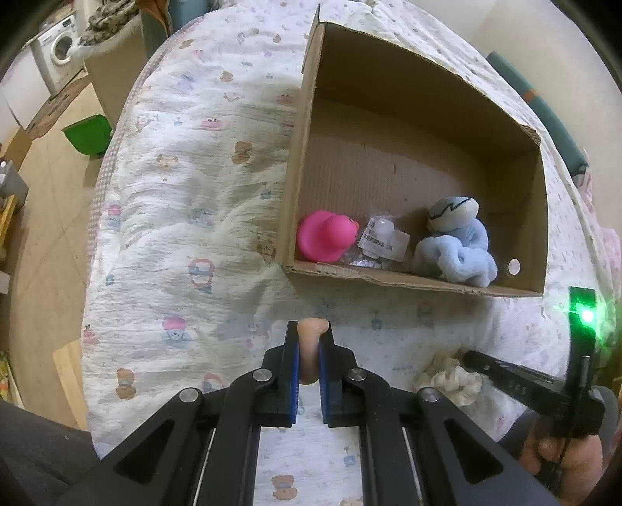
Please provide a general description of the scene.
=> An open cardboard box holding a few small items, including a pink toy and a blue plush toy, rests on a cloth-covered surface. A black two-jawed gripper holds a peach-coloured object in front of the box. A person's hand and a black device with a glowing green light are visible at the right, and a tiled floor is visible at the left.
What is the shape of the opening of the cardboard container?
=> The opening of the container is roughly rectangular.
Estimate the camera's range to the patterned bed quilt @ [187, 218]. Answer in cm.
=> 19.6
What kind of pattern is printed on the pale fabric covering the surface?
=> The fabric is printed with small, scattered cartoon-like motifs, including bears.
